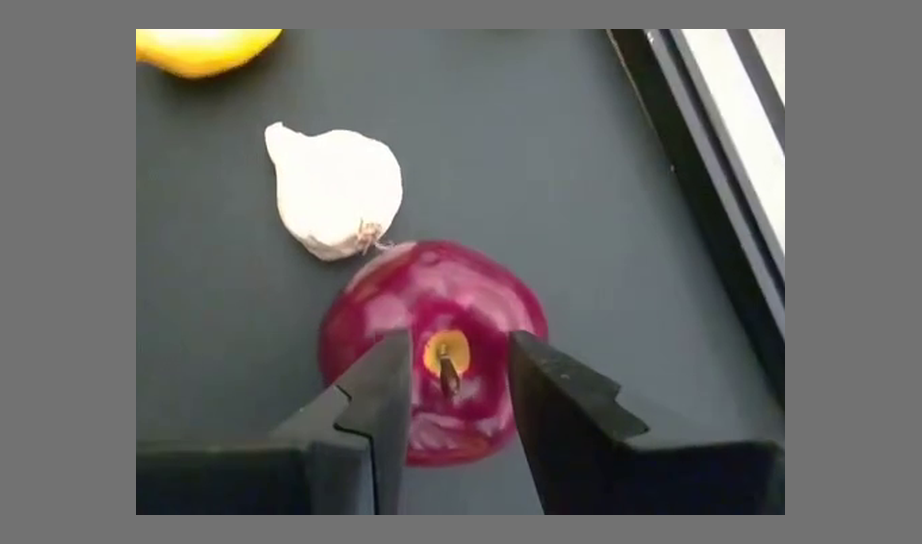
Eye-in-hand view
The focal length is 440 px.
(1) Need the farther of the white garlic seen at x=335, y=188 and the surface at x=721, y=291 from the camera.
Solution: the surface at x=721, y=291
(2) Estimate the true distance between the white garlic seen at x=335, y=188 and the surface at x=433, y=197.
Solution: around 5.8 cm
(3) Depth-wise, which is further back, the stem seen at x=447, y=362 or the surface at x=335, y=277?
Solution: the surface at x=335, y=277
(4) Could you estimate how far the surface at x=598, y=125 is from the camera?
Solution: around 22.4 cm
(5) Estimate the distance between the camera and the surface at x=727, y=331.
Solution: around 22.8 cm
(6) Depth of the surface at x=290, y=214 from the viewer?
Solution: around 15.8 cm
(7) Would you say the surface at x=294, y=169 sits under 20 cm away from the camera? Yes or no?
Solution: yes
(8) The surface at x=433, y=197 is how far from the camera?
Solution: around 20.0 cm
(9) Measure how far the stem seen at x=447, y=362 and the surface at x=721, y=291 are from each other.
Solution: around 17.5 cm
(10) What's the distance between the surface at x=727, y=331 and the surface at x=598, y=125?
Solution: around 12.0 cm
